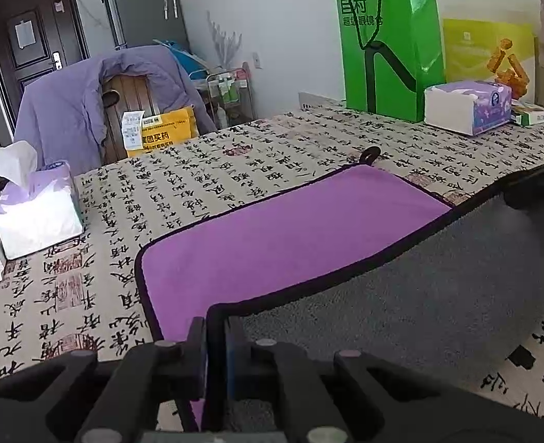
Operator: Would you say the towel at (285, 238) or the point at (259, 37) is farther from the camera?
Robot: point at (259, 37)
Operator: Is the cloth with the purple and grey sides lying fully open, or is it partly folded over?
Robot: It is partly folded over, with the grey side covering part of the purple side.
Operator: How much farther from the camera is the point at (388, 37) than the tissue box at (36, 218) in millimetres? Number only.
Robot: 209
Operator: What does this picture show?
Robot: A black gripper is in front of a purple and grey cloth with dark edging on a table covered in a script-patterned cloth, with boxes and chairs in the background.
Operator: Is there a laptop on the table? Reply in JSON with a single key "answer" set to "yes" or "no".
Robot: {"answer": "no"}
